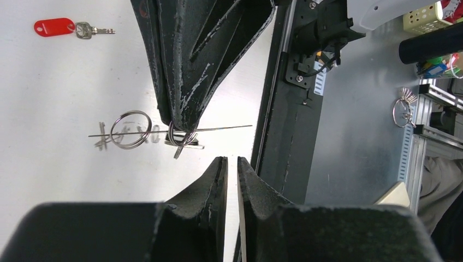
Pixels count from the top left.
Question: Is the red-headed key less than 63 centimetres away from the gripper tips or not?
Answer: Yes

